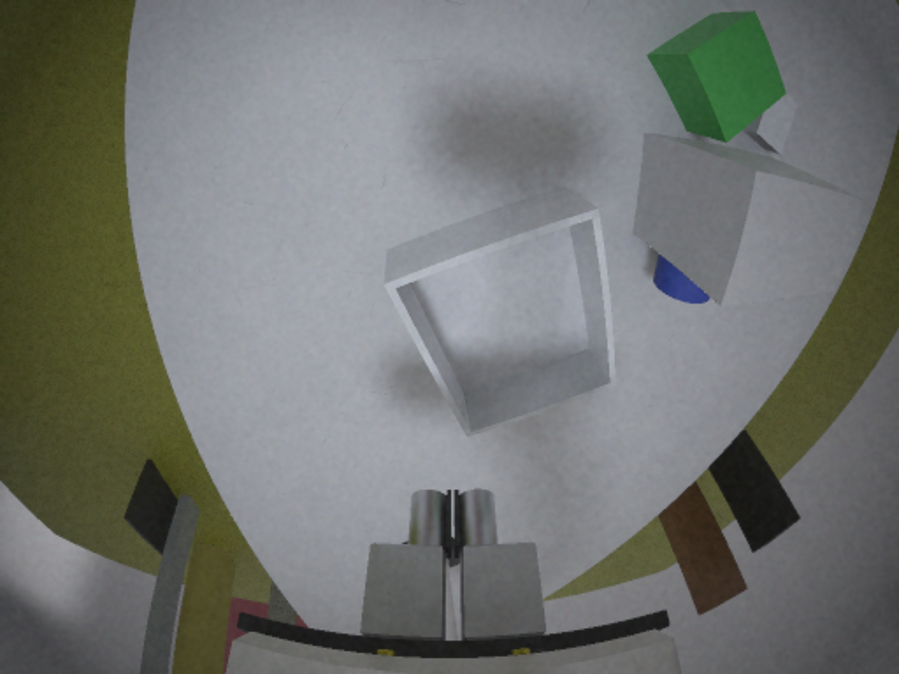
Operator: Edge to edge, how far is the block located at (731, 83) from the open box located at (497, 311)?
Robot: 0.08 m
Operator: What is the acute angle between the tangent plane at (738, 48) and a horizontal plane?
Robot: 0 degrees
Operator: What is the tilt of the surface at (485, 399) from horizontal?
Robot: 90 degrees
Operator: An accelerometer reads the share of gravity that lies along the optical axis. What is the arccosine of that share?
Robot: 37 degrees
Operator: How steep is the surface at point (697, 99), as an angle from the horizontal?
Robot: 89 degrees
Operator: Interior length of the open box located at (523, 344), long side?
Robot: 0.11 m
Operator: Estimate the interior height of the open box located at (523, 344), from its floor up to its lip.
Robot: 0.04 m
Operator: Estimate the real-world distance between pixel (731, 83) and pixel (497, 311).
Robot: 0.19 m
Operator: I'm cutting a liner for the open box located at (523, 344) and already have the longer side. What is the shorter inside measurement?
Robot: 0.09 m
